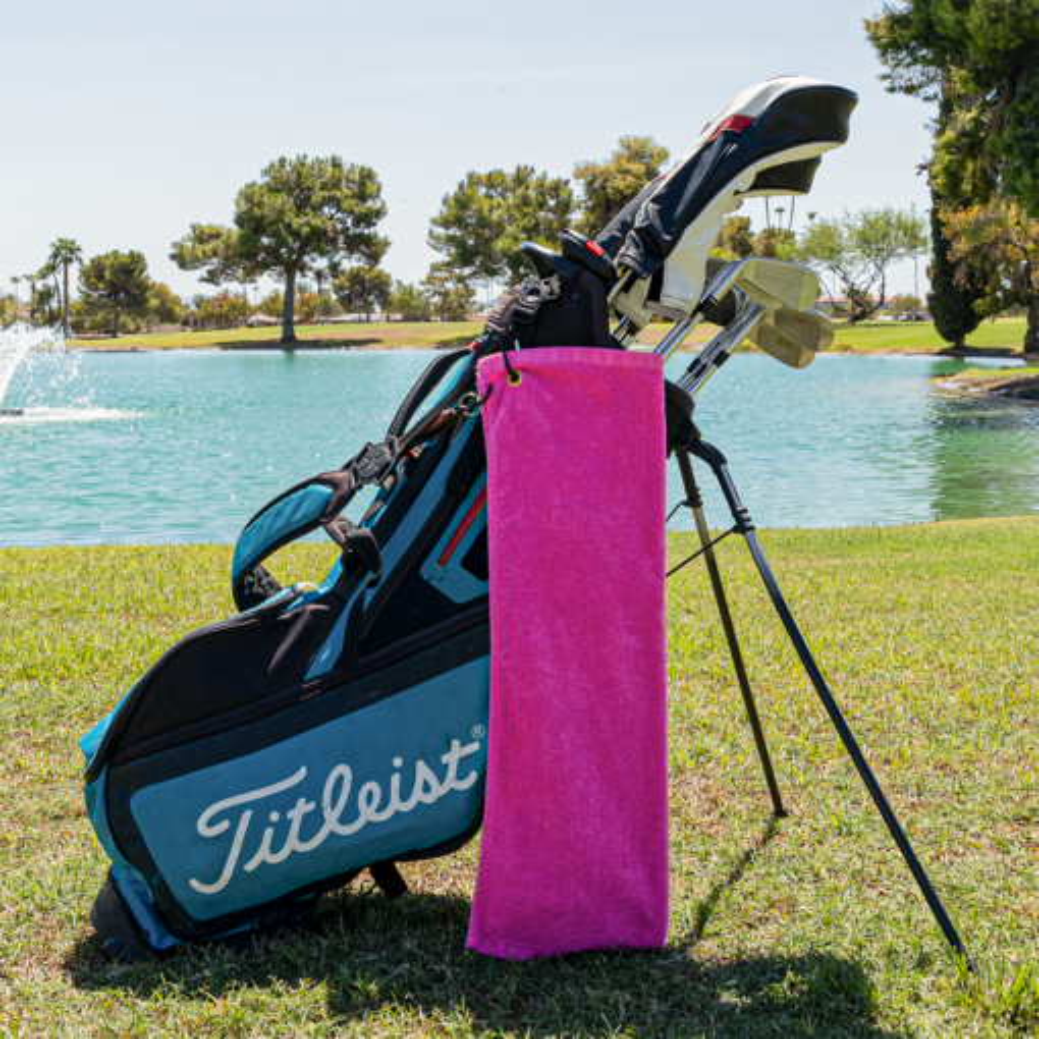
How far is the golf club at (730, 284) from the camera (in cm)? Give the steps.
Edge pixels: (671, 330), (831, 343)
True size ≈ 37.0 cm
Apparent size = sqrt((831 - 671)^2 + (343 - 330)^2) = 161 px
Focal length ≈ 1070 px
Depth = focal length * true size / apparent size = 1070 * 37.0 / 161 = 245.9 cm
